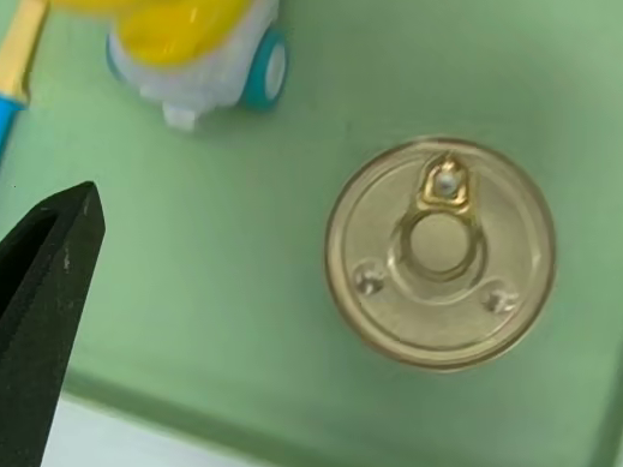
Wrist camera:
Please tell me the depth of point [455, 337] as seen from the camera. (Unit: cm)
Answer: 22.2
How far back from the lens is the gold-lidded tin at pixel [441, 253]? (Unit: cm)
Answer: 22.4
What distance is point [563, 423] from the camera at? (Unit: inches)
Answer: 9.7
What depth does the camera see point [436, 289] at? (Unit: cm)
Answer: 22.4
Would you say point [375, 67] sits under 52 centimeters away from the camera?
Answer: yep
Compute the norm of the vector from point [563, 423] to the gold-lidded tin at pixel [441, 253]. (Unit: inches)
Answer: 2.9
